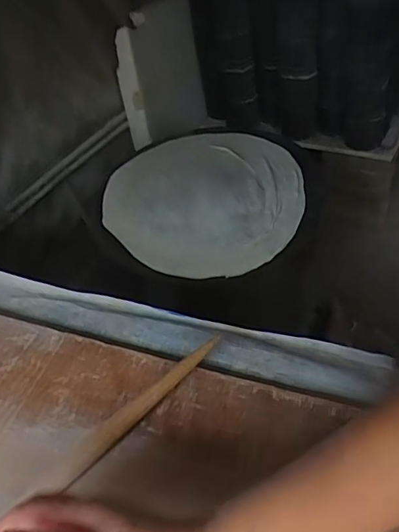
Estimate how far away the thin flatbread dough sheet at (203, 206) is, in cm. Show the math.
Edges: (102, 205), (305, 205)
Real span ≈ 34.6 cm
Span in pixels = 305 - 102 = 203 px
Focal length ≈ 490 px
Distance = focal length · real span / span in pixels = 490 · 34.6 / 203 = 83.5 cm
